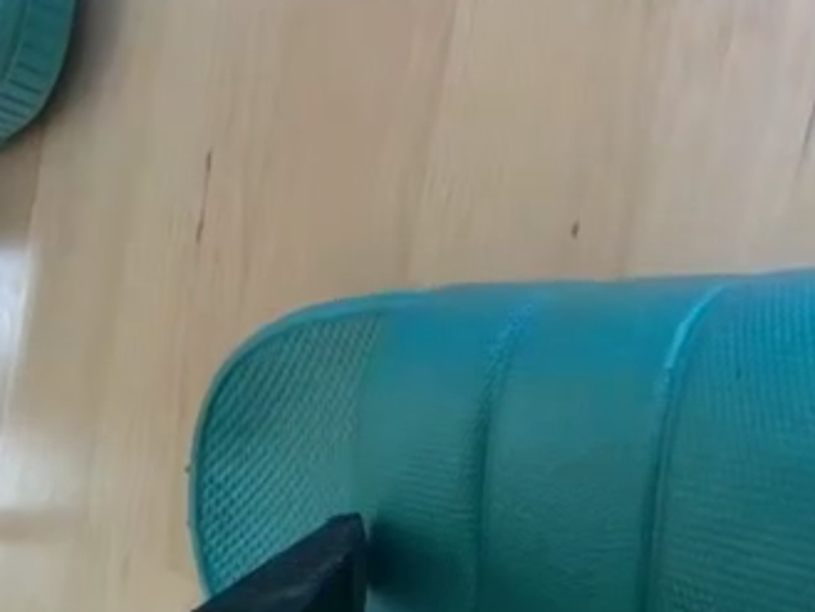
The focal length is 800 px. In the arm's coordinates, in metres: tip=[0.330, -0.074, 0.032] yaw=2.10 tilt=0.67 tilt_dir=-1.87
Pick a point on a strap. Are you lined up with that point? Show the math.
Strap: pixel (660, 511)
Spot straight below the gripper: (517, 558)
Error right in the picture ≈ 0.023 m
Error up in the picture ≈ 0.006 m
Picture right, in the arm's axes = (cos(yaw), sin(yaw)) = (cos(2.10), sin(2.10)) = (-0.505, 0.863)
Picture up, in the arm's axes = (-sin(yaw), cos(yaw)) = (-0.863, -0.505)
Move = error right × picture right + error up × picture up = 0.023 × (-0.505, 0.863) + 0.006 × (-0.863, -0.505) = (-0.017, 0.017) m
New position = tip + move = (0.330, -0.074) + (-0.017, 0.017) = (0.313, -0.057) m
Distance to move = √((-0.017)² + 0.017²) = 0.024 m
Lined up (within 0.02 m)? 0.024 ≥ 0.02, so no
